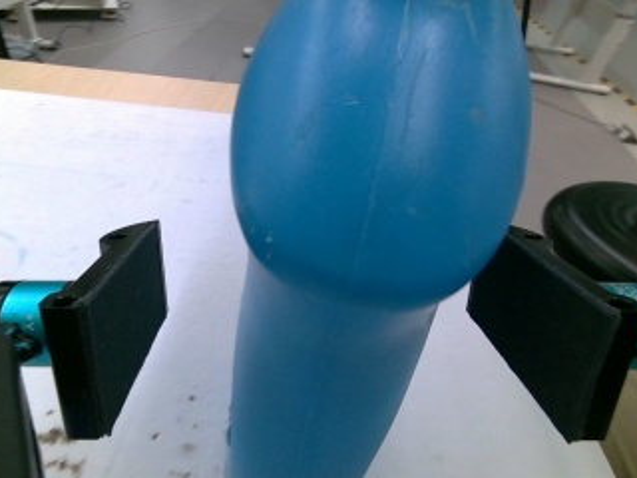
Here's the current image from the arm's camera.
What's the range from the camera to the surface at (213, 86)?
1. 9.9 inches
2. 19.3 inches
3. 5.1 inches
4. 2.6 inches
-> 2.
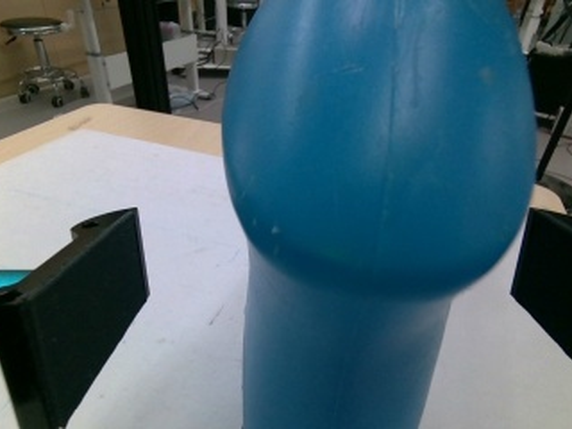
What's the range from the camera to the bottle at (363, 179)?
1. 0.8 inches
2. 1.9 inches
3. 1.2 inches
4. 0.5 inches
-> 2.
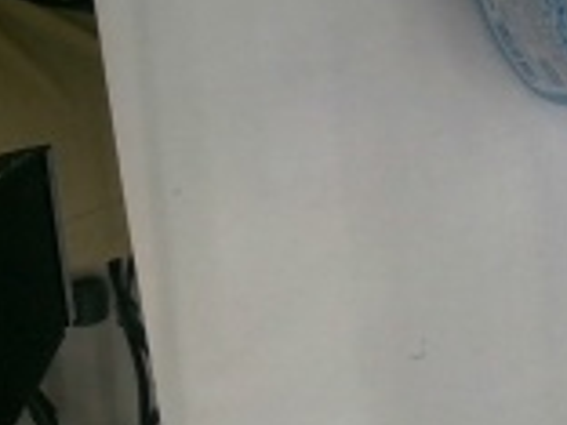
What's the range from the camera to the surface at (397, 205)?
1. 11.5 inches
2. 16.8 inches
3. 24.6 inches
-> 1.
